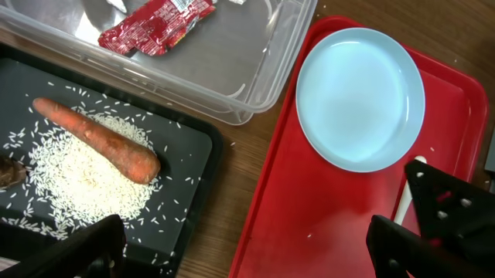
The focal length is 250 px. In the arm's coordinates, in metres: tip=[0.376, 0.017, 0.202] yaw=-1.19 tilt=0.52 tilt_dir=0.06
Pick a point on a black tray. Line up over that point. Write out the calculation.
Black tray: at (193, 154)
Going straight down, the gripper lands at: (215, 174)
Error right in the image ~ -0.025 m
Error up in the image ~ 0.023 m
Image right, in the arm's axes = (cos(yaw), sin(yaw)) = (cos(-1.19), sin(-1.19)) = (0.372, -0.928)
Image up, in the arm's axes = (-sin(yaw), cos(yaw)) = (0.928, 0.372)
Move = error right * image right + error up * image up = -0.025 * (0.372, -0.928) + 0.023 * (0.928, 0.372) = (0.012, 0.032) m
Goal = tip + move = (0.376, 0.017) + (0.012, 0.032) = (0.388, 0.049) m
Length of the move = sqrt(0.012**2 + 0.032**2) = 0.034 m
Lined up already (within 0.02 m)? 0.034 >= 0.02, so no
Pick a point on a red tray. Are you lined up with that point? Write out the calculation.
Red tray: at (310, 224)
Going straight down, the gripper lands at: (215, 174)
Error right in the image ~ 0.124 m
Error up in the image ~ -0.066 m
Image right, in the arm's axes = (cos(yaw), sin(yaw)) = (cos(-1.19), sin(-1.19)) = (0.372, -0.928)
Image up, in the arm's axes = (-sin(yaw), cos(yaw)) = (0.928, 0.372)
Move = error right * image right + error up * image up = 0.124 * (0.372, -0.928) + (-0.066) * (0.928, 0.372) = (-0.015, -0.140) m
Goal = tip + move = (0.376, 0.017) + (-0.015, -0.140) = (0.361, -0.123) m
Length of the move = sqrt((-0.015)**2 + (-0.140)**2) = 0.141 m
Lined up (within 0.02 m)? 0.141 >= 0.02, so no
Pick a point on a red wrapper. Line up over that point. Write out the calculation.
Red wrapper: at (155, 22)
Going straight down, the gripper lands at: (215, 174)
Error right in the image ~ -0.070 m
Error up in the image ~ 0.168 m
Image right, in the arm's axes = (cos(yaw), sin(yaw)) = (cos(-1.19), sin(-1.19)) = (0.372, -0.928)
Image up, in the arm's axes = (-sin(yaw), cos(yaw)) = (0.928, 0.372)
Move = error right * image right + error up * image up = -0.070 * (0.372, -0.928) + 0.168 * (0.928, 0.372) = (0.130, 0.127) m
Goal = tip + move = (0.376, 0.017) + (0.130, 0.127) = (0.506, 0.144) m
Length of the move = sqrt(0.130**2 + 0.127**2) = 0.182 m
Lined up already (within 0.02 m)? 0.182 >= 0.02, so no
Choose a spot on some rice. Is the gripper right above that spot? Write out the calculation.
Rice: at (77, 181)
Going straight down, the gripper lands at: (215, 174)
Error right in the image ~ -0.149 m
Error up in the image ~ -0.007 m
Image right, in the arm's axes = (cos(yaw), sin(yaw)) = (cos(-1.19), sin(-1.19)) = (0.372, -0.928)
Image up, in the arm's axes = (-sin(yaw), cos(yaw)) = (0.928, 0.372)
Move = error right * image right + error up * image up = -0.149 * (0.372, -0.928) + (-0.007) * (0.928, 0.372) = (-0.062, 0.136) m
Goal = tip + move = (0.376, 0.017) + (-0.062, 0.136) = (0.314, 0.153) m
Length of the move = sqrt((-0.062)**2 + 0.136**2) = 0.149 m
Lined up (within 0.02 m)? 0.149 >= 0.02, so no
